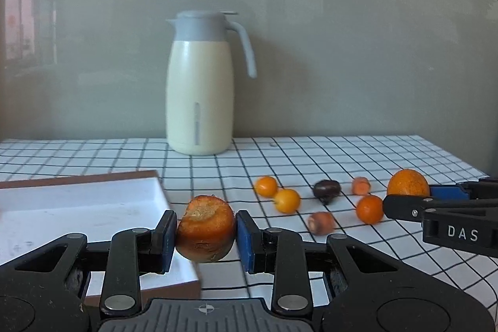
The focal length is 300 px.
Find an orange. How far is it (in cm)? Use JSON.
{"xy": [369, 212], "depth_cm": 33.8}
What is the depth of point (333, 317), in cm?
5.3
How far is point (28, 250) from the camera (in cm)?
27.9
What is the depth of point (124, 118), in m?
0.661
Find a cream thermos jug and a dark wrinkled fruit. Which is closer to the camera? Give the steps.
Cream thermos jug: pixel (199, 97), depth: about 52.5 cm
Dark wrinkled fruit: pixel (326, 190), depth: about 39.7 cm
Depths: 39.7 < 52.5
Closer: dark wrinkled fruit
